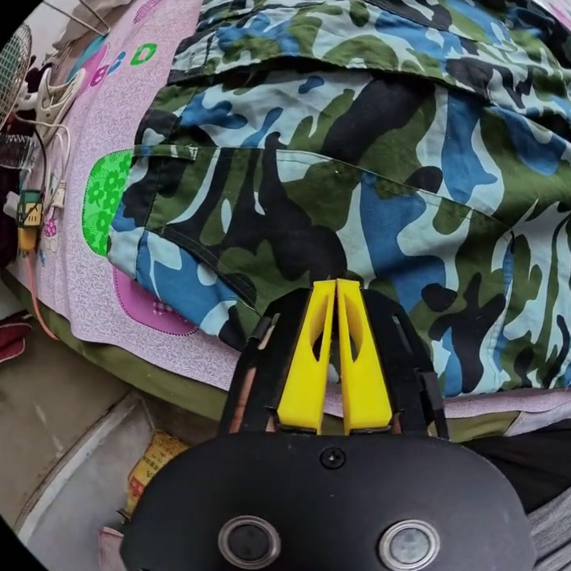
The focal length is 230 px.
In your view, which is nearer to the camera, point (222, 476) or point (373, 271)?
point (222, 476)

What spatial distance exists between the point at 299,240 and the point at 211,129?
11.5 centimetres

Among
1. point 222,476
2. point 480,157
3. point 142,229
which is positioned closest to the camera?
point 222,476

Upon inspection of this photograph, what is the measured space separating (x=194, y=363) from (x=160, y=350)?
0.137 ft

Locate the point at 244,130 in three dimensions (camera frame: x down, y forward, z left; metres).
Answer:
(-0.116, 0.147, 0.035)

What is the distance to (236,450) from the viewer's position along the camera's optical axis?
1.95 inches

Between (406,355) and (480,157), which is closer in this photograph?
(406,355)

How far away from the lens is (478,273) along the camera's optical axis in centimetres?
13.3

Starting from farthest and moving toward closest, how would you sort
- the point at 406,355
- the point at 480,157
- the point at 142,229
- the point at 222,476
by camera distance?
the point at 142,229
the point at 480,157
the point at 406,355
the point at 222,476

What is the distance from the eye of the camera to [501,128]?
0.305 ft

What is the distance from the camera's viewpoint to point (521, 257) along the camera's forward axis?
0.394 feet

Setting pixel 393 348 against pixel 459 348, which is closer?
pixel 393 348

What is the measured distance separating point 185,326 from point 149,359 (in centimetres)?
7.6

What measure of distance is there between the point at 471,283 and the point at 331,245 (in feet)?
0.381

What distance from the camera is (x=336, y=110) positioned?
0.126 metres

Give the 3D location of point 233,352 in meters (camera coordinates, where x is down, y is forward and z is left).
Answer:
(0.059, 0.194, 0.047)

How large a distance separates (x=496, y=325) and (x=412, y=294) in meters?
0.093

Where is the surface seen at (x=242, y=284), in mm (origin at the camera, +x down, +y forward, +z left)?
(-1, 163, 32)

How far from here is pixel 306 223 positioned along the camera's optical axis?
0.481 feet

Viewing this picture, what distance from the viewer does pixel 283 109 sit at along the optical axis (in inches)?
5.38

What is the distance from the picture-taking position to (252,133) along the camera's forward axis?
146 millimetres

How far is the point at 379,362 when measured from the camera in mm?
74

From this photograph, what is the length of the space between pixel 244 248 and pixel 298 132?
0.090m
